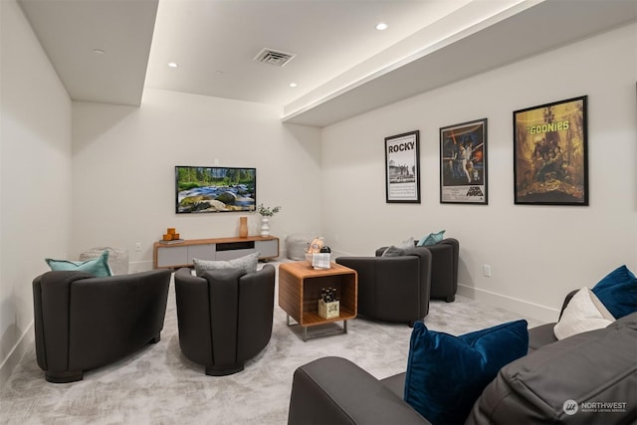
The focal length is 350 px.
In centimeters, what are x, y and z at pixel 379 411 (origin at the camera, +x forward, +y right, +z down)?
(96, 17, 55)

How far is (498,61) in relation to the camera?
3678 millimetres

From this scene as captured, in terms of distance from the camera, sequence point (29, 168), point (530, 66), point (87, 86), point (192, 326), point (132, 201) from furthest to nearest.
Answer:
1. point (132, 201)
2. point (87, 86)
3. point (530, 66)
4. point (29, 168)
5. point (192, 326)

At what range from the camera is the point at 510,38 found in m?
3.18

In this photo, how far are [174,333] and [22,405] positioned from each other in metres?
1.16

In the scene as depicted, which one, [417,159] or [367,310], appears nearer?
[367,310]

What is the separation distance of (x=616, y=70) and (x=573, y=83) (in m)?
0.31

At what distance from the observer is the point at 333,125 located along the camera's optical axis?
6.91m

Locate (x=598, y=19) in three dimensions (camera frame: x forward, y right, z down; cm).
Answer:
(283, 228, -157)

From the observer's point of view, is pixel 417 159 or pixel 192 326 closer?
pixel 192 326

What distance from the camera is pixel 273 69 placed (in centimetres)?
494

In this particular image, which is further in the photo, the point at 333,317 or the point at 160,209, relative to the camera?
the point at 160,209

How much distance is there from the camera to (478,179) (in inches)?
159

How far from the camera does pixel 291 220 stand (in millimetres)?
7039

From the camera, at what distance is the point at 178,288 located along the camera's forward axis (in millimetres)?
2447

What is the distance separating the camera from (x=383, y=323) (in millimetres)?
3324

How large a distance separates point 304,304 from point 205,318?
3.46ft

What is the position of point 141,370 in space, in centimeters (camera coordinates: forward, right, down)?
(245, -125, 112)

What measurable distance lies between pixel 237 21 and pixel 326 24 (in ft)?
3.08

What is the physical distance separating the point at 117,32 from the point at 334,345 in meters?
3.31

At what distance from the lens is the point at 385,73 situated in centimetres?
416

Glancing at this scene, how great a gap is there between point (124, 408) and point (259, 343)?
89cm

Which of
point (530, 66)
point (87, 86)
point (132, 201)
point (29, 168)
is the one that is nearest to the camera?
point (29, 168)
